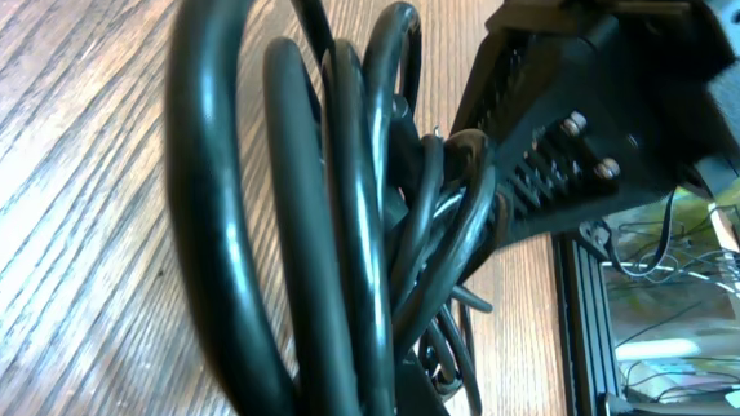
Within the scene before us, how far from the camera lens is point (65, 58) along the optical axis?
15.7 cm

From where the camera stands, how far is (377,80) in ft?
0.25

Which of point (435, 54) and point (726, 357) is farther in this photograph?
point (726, 357)

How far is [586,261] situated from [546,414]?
153mm

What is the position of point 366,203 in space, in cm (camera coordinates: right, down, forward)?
(-0.1, -0.1, 6.5)

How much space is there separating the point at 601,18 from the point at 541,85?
0.071 feet

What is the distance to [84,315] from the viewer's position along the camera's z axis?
0.450ft

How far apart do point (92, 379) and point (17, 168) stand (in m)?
0.07

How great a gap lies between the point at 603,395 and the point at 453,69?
0.956ft

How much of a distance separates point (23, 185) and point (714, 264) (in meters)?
1.59

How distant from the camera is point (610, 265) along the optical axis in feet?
1.34

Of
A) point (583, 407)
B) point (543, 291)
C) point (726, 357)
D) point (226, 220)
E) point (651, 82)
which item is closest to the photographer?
point (226, 220)

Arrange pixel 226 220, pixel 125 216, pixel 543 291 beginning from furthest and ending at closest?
pixel 543 291, pixel 125 216, pixel 226 220

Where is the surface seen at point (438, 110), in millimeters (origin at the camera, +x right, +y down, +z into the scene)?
(54, -77, 329)

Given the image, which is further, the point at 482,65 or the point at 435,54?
the point at 435,54

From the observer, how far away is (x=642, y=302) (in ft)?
4.69

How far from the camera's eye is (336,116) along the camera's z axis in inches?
2.73

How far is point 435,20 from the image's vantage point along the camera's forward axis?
1.226 feet

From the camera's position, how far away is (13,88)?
0.14 m

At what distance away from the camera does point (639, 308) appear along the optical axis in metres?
1.44

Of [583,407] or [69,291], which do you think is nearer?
[69,291]

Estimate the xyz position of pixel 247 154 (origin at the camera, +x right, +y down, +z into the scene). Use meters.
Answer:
(-0.058, -0.025, 0.199)

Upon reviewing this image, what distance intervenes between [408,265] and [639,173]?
86 millimetres
